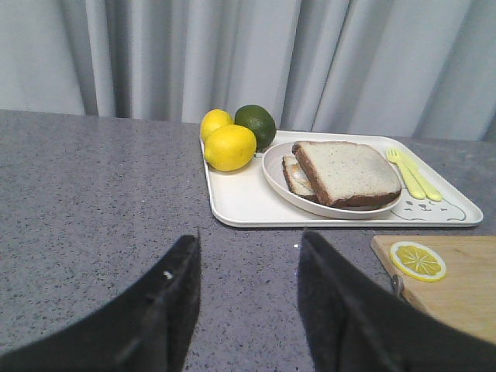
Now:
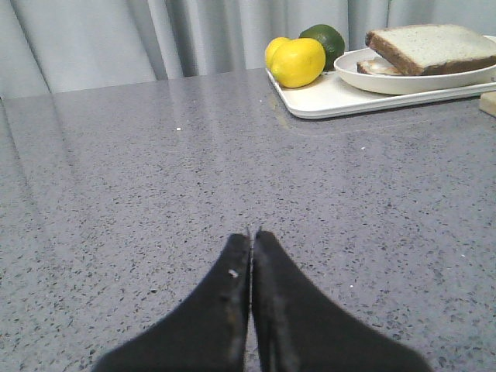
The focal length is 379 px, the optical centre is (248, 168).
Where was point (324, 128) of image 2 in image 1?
[240, 243]
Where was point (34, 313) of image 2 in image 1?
out of view
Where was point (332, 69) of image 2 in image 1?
[261, 150]
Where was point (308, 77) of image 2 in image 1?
[237, 165]
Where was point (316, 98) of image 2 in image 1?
[240, 192]
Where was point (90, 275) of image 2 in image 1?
out of view
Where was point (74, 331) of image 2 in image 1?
out of view
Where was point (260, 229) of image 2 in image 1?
out of view
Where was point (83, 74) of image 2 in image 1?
[2, 91]
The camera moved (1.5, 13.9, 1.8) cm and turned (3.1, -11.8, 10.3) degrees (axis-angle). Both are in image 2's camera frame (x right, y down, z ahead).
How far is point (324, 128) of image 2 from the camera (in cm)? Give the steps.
Match in image 1: (240, 243)
Lens distortion: small
Without the rotation = (240, 243) rotated by (-3.1, 11.8, -10.3) degrees = (335, 259)
Shift in y = 259 - 128 = 131 px
Pixels from centre = 259 - 168 = 91 px
Depth = (focal length * move down - pixels from centre * move ahead) / shift = (379 * 13.9 - 91 * 1.8) / 131 = (5268.1 - 163.8) / 131 = 5104.3 / 131 = 39.0 cm
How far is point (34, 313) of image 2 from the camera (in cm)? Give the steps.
Match in image 1: out of view, so can't triangulate
Estimated depth: about 20.5 cm
